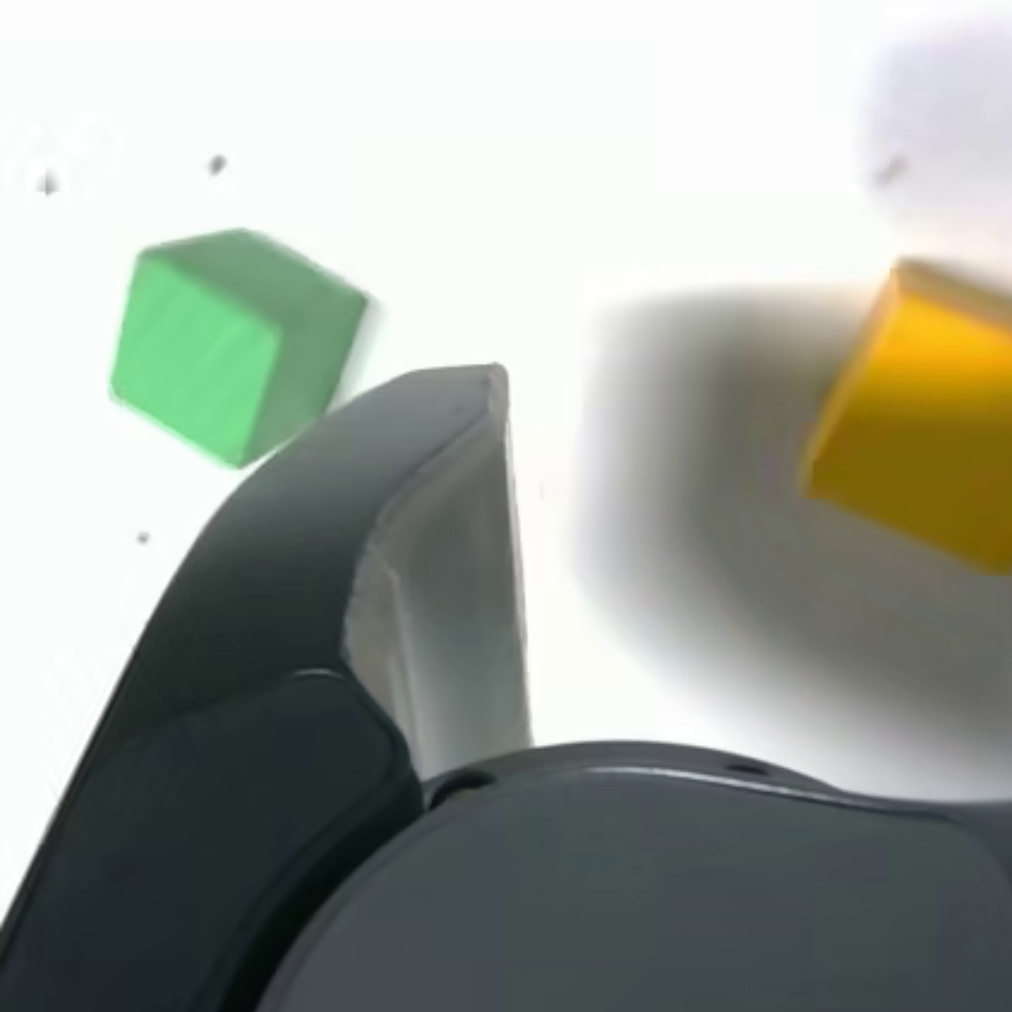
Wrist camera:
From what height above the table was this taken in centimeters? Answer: Roughly 20.9 centimetres.
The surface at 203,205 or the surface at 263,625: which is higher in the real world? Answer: The surface at 263,625.
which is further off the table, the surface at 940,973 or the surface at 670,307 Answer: The surface at 940,973.
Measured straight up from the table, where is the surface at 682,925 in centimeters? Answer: Roughly 16.7 centimetres.
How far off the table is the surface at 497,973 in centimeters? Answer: Roughly 17.3 centimetres.
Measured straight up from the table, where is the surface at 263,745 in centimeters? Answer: Roughly 16.2 centimetres.
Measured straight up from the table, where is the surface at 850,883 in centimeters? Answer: Roughly 16.3 centimetres.
